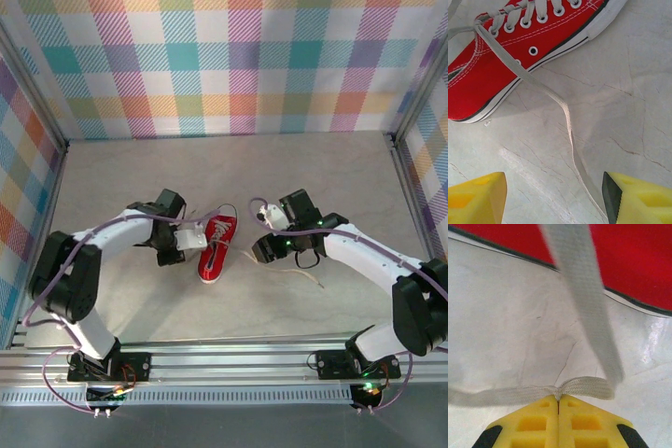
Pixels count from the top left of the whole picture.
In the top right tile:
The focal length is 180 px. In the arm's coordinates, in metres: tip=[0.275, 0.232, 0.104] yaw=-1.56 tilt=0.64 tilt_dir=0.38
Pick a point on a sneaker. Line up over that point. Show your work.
Sneaker: pixel (497, 65)
Going straight down, the gripper lands at: (578, 159)
Gap right in the image ≈ -0.063 m
Gap up in the image ≈ 0.088 m
Image right, in the arm's axes = (cos(yaw), sin(yaw)) = (cos(-1.56), sin(-1.56)) = (0.011, -1.000)
Image up, in the arm's axes = (-sin(yaw), cos(yaw)) = (1.000, 0.011)
Move = gap right × image right + gap up × image up = -0.063 × (0.011, -1.000) + 0.088 × (1.000, 0.011) = (0.087, 0.064) m
Target = tip + move = (0.275, 0.232) + (0.087, 0.064) = (0.362, 0.296) m
Distance to move = √(0.087² + 0.064²) = 0.108 m
Lined up already (within 0.02 m)? 0.108 ≥ 0.02, so no
